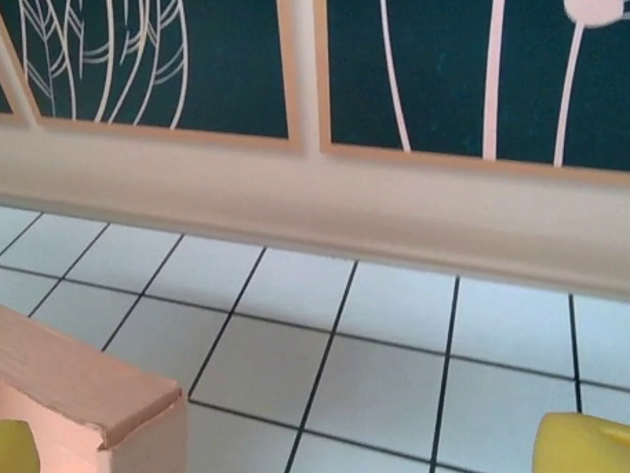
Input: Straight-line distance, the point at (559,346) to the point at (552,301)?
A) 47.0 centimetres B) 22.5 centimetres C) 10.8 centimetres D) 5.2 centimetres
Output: D) 5.2 centimetres
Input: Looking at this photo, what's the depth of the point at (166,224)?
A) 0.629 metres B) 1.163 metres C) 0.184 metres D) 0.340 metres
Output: A) 0.629 metres
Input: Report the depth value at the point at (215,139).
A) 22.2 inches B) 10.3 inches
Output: A) 22.2 inches
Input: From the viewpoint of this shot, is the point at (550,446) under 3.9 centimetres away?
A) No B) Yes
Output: A) No
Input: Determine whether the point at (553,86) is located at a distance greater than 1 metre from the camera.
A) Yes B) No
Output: B) No
